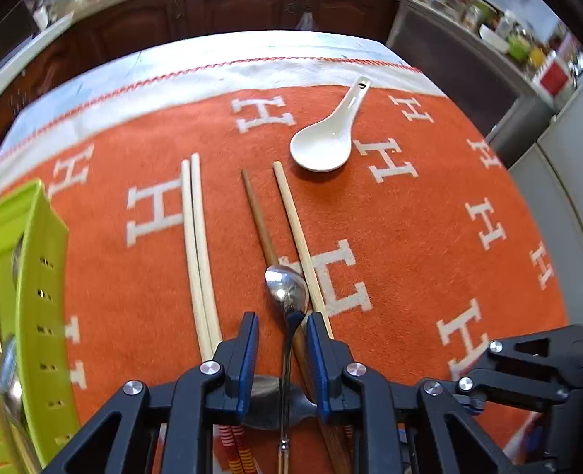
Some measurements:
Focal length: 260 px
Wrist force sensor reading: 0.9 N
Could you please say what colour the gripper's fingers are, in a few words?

Black

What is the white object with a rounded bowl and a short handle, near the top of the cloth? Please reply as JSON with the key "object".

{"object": "spoon"}

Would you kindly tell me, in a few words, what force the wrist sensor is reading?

0.9 N

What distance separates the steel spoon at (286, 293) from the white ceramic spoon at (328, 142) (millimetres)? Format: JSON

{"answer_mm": 117}

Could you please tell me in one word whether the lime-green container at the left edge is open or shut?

Open

